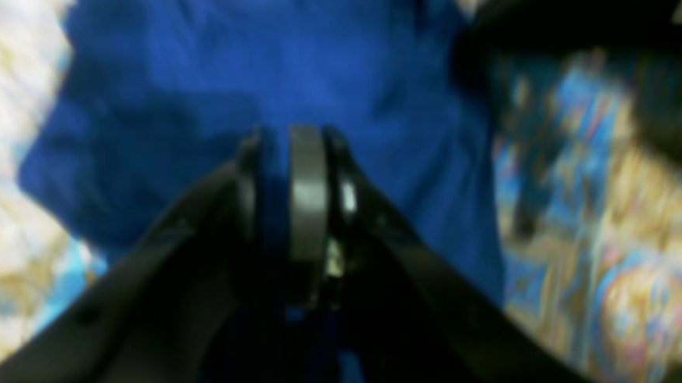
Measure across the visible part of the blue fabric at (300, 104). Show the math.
Physical size ≈ 22.3 cm
Edge pixels: (67, 75), (492, 129)
Apparent size = √((492 - 67)² + (129 - 75)²) = 428 px
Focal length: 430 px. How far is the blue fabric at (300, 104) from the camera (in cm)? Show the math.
Depth = focal length × physical size / apparent size = 430 × 22.3 / 428 = 22.4 cm
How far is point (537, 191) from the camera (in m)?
0.242
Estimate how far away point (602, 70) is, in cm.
26.3
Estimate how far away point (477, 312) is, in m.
0.063
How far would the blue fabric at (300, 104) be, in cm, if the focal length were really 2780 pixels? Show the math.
Depth = focal length × physical size / apparent size = 2780 × 22.3 / 428 = 144.8 cm
